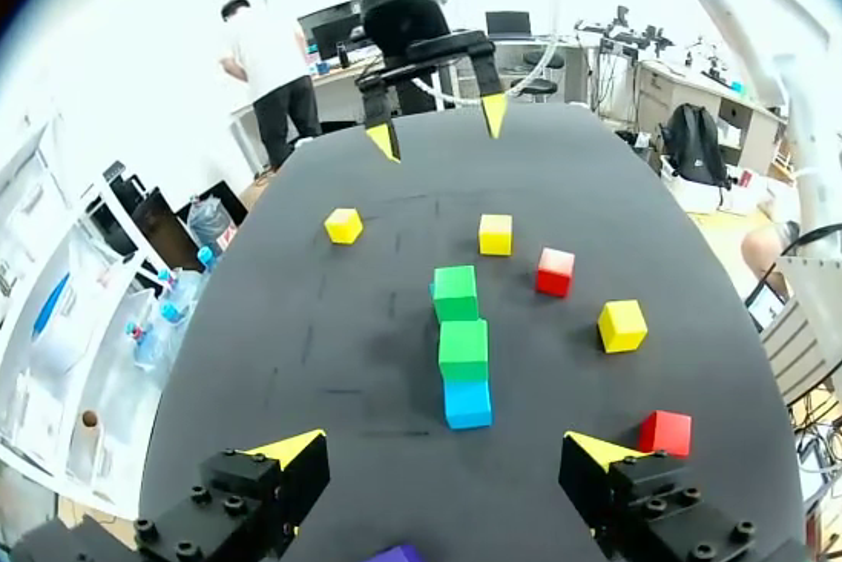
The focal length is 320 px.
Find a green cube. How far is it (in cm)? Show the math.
Location: (463, 346)
Edge pixels: (463, 321), (463, 380)
Size in the image = 380 - 321 = 59 px
True size ~ 3.7 cm
Distance from the camera = focal length * true size / size in the image = 320 * 3.7 / 59 = 20.1 cm
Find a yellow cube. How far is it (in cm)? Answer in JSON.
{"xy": [620, 323], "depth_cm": 22.1}
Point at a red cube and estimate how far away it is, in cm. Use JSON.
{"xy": [555, 266], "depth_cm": 26.2}
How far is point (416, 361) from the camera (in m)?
0.264
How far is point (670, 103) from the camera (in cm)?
112.7
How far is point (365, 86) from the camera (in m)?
0.244
